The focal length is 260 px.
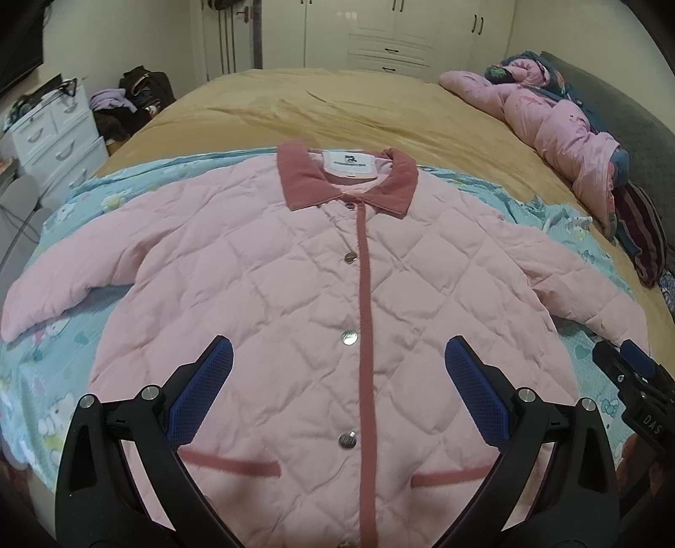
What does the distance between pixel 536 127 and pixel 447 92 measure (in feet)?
2.125

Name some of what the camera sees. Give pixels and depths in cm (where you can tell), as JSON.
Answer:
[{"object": "blue cartoon-print sheet", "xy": [51, 380]}, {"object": "pink quilted jacket", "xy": [295, 295], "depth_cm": 26.2}, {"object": "tan cover", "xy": [338, 106], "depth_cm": 69.6}]

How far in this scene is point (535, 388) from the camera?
0.627 ft

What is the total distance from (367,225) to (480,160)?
46.2cm

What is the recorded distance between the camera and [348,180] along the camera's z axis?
392 mm

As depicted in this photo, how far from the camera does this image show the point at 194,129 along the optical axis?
564mm

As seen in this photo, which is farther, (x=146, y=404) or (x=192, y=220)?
(x=192, y=220)

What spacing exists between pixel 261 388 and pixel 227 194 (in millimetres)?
272

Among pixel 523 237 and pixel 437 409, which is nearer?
pixel 437 409

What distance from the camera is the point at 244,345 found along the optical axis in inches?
8.65

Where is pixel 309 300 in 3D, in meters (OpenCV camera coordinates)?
(-0.028, 0.032, 0.260)

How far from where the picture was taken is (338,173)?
39.5 cm

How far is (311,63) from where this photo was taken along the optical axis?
6.028 ft

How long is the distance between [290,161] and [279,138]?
0.201 metres

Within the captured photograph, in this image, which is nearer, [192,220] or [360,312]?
[360,312]

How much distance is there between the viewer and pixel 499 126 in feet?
2.854

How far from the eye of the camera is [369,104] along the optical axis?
0.741 m

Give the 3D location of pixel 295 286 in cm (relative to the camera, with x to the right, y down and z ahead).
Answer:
(-4.3, 1.8, 27.0)
